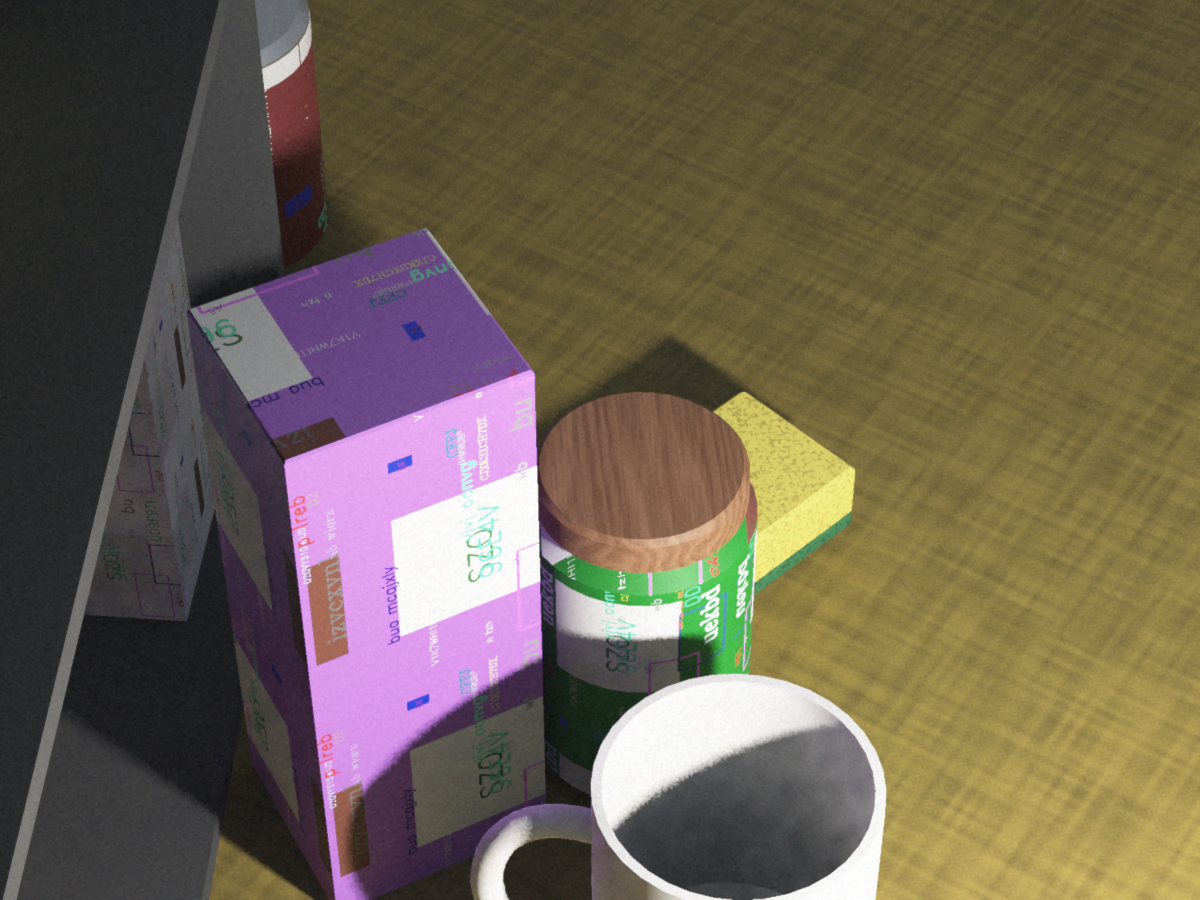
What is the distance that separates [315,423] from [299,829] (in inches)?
7.81

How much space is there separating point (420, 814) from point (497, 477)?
143 mm

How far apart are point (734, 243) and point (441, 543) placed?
0.358 metres

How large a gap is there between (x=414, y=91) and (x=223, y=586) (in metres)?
0.298

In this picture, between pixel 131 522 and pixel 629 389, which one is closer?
pixel 131 522

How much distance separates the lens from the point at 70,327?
0.789m

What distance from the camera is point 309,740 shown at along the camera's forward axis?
87.2 cm

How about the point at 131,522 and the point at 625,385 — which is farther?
the point at 625,385

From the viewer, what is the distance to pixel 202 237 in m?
1.019

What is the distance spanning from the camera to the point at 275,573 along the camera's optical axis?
2.738 ft

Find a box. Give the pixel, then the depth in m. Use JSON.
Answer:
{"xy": [378, 557], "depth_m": 0.822}

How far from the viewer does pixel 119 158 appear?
83.9 cm

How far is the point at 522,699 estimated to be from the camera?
35.43 inches

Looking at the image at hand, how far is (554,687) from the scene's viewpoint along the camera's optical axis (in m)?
0.928

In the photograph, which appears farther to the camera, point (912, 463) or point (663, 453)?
point (912, 463)

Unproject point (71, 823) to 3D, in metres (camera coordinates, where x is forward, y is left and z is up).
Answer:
(0.940, 0.174, -0.123)

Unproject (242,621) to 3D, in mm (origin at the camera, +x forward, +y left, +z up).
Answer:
(902, 113, -54)

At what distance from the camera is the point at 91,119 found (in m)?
0.852
